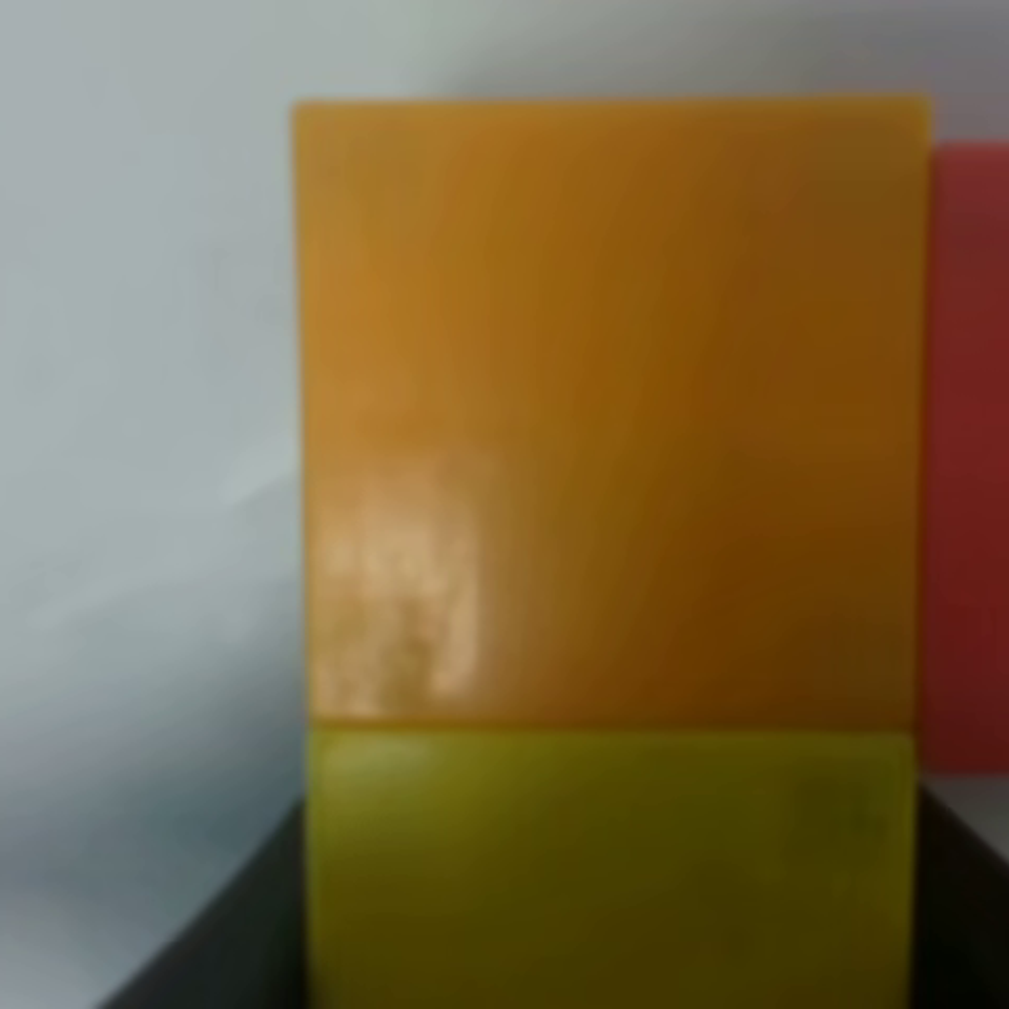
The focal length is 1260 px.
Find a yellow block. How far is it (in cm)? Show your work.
Pixel: (608, 862)
Endpoints: (307, 867), (911, 867)
Size in pixels = 911 - 307 = 604 px
True size ≈ 4.6 cm
Distance from the camera = focal length × true size / size in pixels = 1260 × 4.6 / 604 = 9.6 cm
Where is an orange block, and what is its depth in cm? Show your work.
Pixel: (608, 421)
Endpoints: (612, 104), (612, 724)
Size in pixels = 724 - 104 = 620 px
True size ≈ 4.5 cm
Distance from the camera = focal length × true size / size in pixels = 1260 × 4.5 / 620 = 9.1 cm
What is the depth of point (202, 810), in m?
0.127
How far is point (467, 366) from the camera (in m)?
0.093
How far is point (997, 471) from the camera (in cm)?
10.6
